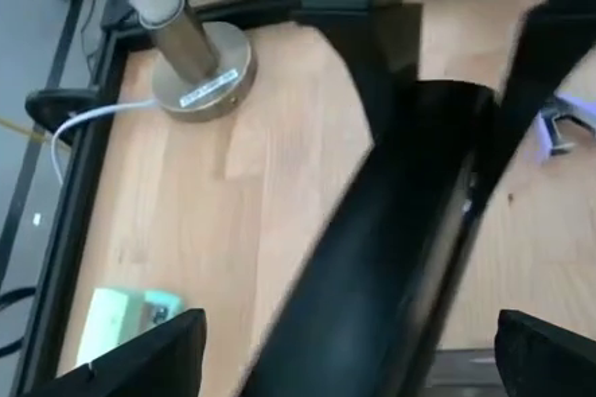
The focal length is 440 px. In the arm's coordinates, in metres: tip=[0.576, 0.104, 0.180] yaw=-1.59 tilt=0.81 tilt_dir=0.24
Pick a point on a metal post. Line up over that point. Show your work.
Metal post: at (191, 54)
Going straight down, the gripper lands at: (346, 322)
Error right in the image ≈ -0.139 m
Error up in the image ≈ 0.259 m
Image right, in the arm's axes = (cos(yaw), sin(yaw)) = (cos(-1.59), sin(-1.59)) = (-0.019, -1.000)
Image up, in the arm's axes = (-sin(yaw), cos(yaw)) = (1.000, -0.019)
Move = error right × image right + error up × image up = -0.139 × (-0.019, -1.000) + 0.259 × (1.000, -0.019) = (0.262, 0.134) m
Goal = tip + move = (0.576, 0.104) + (0.262, 0.134) = (0.838, 0.238) m
Distance to move = √(0.262² + 0.134²) = 0.294 m
Already lined up (within 0.02 m)? 0.294 ≥ 0.02, so no
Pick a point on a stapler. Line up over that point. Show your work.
Stapler: at (412, 230)
Going straight down, the gripper lands at: (346, 322)
Error right in the image ≈ 0.019 m
Error up in the image ≈ 0.021 m
Image right, in the arm's axes = (cos(yaw), sin(yaw)) = (cos(-1.59), sin(-1.59)) = (-0.019, -1.000)
Image up, in the arm's axes = (-sin(yaw), cos(yaw)) = (1.000, -0.019)
Move = error right × image right + error up × image up = 0.019 × (-0.019, -1.000) + 0.021 × (1.000, -0.019) = (0.021, -0.019) m
Goal = tip + move = (0.576, 0.104) + (0.021, -0.019) = (0.597, 0.085) m
Distance to move = √(0.021² + (-0.019)²) = 0.028 m
Already lined up (within 0.02 m)? 0.028 ≥ 0.02, so no
